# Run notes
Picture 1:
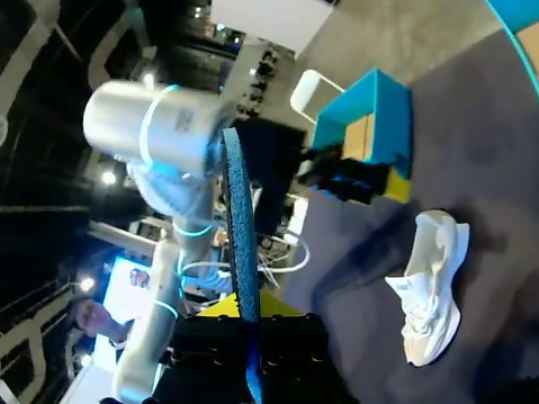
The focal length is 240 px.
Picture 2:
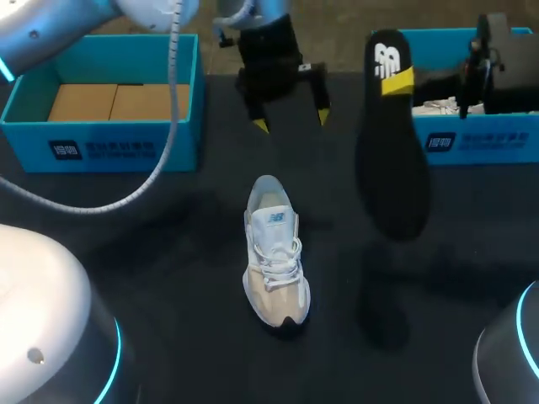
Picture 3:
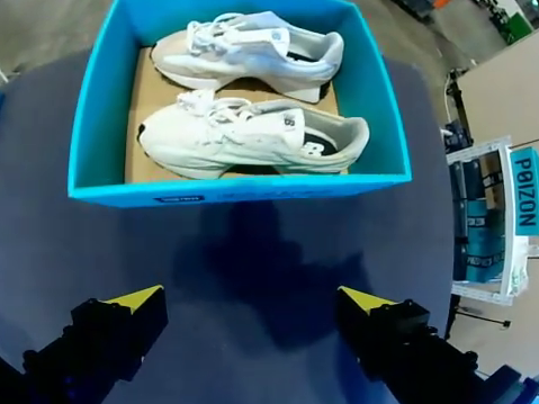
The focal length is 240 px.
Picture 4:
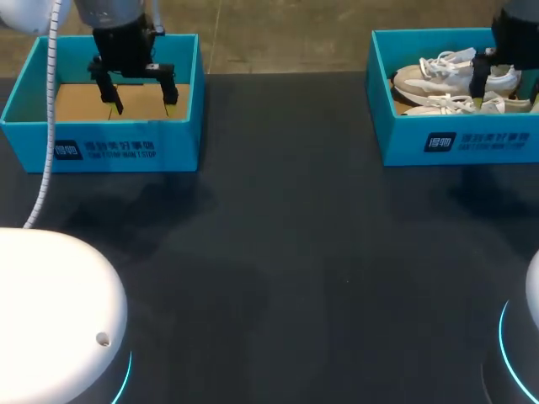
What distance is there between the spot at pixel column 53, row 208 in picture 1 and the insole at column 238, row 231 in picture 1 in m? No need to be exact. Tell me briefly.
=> About 6.6 meters, straight-line.
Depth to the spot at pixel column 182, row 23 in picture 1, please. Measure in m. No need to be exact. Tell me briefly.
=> 5.3 meters, roughly.
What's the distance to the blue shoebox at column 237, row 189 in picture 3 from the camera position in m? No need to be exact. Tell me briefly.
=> About 0.2 meters.
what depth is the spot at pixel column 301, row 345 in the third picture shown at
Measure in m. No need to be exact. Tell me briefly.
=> About 0.3 meters.
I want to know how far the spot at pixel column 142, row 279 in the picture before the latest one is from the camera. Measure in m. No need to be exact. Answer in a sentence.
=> I'd estimate 0.3 meters.
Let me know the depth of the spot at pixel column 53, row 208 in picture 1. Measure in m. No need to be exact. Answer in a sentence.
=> It's about 4.0 meters away.
